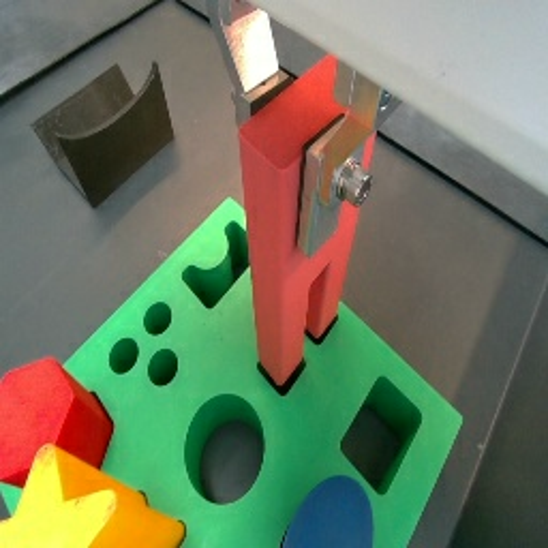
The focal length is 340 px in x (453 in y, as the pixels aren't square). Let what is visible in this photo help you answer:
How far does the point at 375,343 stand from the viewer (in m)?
0.247

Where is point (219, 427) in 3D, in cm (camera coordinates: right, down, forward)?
(-3.9, 9.1, 27.0)

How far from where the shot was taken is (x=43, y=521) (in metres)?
0.115

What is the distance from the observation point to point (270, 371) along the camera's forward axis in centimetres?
22.4

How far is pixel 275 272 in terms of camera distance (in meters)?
0.149

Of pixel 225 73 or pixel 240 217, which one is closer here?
pixel 240 217

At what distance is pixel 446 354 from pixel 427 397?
0.081m

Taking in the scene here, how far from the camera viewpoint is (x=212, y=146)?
16.32 inches

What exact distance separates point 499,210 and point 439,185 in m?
0.063

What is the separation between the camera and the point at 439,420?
0.222 metres

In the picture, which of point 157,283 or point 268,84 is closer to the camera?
point 268,84

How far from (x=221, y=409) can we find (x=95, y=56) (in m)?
0.474

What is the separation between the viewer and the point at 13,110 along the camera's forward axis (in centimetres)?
45.6

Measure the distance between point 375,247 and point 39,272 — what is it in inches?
13.63

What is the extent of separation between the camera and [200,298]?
1.018 feet

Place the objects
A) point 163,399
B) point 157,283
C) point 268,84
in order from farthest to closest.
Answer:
point 157,283 > point 163,399 > point 268,84

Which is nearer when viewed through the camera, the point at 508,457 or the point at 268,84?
the point at 268,84

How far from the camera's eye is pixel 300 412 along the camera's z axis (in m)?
0.227

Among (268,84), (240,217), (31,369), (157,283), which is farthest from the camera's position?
(240,217)

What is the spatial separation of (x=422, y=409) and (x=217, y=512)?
0.143 m

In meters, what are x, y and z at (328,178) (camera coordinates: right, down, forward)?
(0.020, -0.024, 0.111)

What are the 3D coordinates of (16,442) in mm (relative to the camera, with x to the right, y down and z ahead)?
(-132, 65, 174)
